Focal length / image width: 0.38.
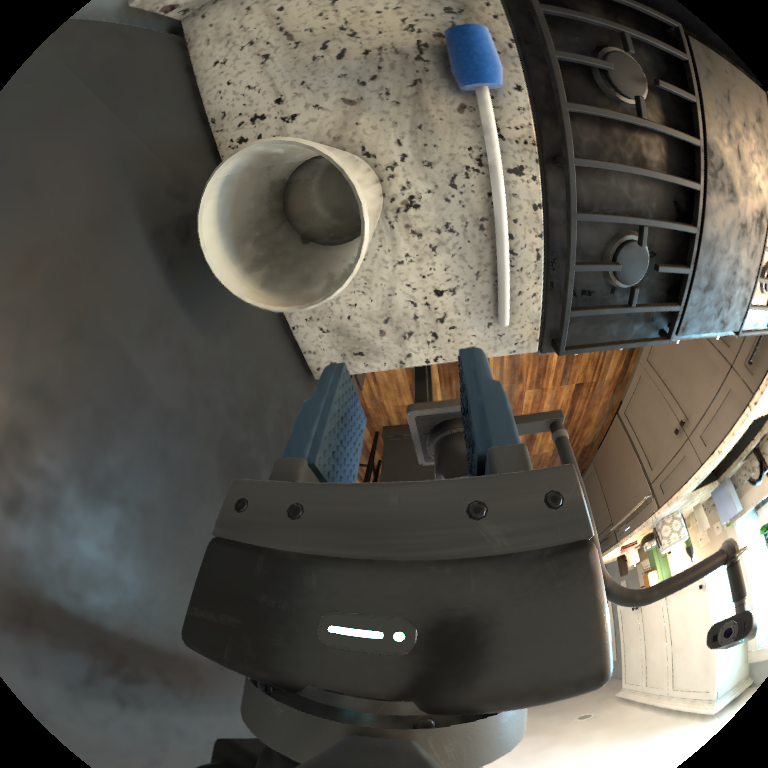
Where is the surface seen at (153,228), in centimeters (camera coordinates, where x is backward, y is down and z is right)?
(-18.0, -14.2, -21.1)

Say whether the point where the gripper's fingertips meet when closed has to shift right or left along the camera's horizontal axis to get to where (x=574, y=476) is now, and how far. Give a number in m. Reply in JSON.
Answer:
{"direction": "right", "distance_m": 0.034}

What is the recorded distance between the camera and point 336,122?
22.1 centimetres

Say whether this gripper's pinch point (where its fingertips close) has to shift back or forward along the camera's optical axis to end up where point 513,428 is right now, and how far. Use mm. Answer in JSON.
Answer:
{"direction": "back", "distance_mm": 53}

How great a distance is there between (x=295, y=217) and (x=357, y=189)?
0.627ft

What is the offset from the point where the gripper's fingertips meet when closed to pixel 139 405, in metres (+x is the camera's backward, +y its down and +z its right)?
(-0.042, 0.015, -0.204)

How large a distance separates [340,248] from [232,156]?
0.601 ft

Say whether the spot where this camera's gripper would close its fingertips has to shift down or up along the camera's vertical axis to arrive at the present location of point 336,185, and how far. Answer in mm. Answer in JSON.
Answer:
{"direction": "up", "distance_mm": 223}

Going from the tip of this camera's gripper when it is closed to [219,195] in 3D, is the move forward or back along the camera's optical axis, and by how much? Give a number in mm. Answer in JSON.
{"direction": "forward", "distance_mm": 32}

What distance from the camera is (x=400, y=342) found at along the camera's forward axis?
41.7 centimetres

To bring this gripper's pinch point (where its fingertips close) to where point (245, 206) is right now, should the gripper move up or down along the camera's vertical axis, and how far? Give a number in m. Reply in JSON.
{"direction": "up", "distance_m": 0.165}

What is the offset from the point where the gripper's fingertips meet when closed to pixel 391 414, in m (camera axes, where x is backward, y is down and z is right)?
(-1.774, 0.199, 0.039)

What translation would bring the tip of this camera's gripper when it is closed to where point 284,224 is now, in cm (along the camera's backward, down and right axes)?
(-16.1, -18.8, -12.7)

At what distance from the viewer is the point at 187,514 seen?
20.0 centimetres

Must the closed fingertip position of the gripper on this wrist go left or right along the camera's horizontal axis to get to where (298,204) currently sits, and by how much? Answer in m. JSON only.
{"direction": "left", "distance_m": 0.111}

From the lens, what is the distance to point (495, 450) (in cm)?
7.3

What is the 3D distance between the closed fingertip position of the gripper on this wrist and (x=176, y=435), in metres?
0.213

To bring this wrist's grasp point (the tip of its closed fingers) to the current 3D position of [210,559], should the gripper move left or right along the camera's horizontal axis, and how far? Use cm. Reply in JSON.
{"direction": "left", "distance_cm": 5.5}

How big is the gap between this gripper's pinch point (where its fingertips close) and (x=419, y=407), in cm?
40.1

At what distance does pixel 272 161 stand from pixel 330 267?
0.118m
